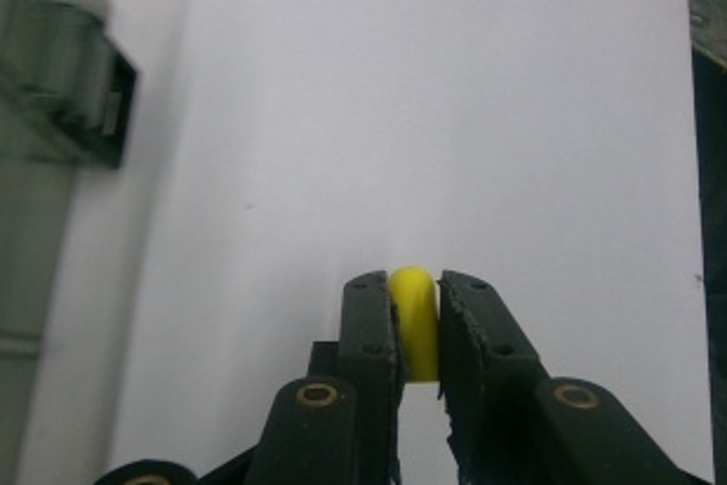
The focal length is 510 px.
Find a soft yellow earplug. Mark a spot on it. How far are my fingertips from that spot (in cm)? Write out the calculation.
Where the fingertips would meet: at (413, 316), depth ≈ 11.4 cm
Soft yellow earplug: at (412, 286), depth ≈ 10.1 cm
Ahead = object depth − fingertip depth = 10.1 − 11.4 = -1.3 cm
Right of the fingertips ≈ -0.1 cm
Down from the fingertips ≈ -0.7 cm
Straight-line distance = √(ahead² + right² + down²) = √((-1.3)² + (-0.1)² + (-0.7)²) = 1.5 cm
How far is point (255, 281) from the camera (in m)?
0.13
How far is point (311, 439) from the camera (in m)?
0.06
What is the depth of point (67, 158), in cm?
12.4
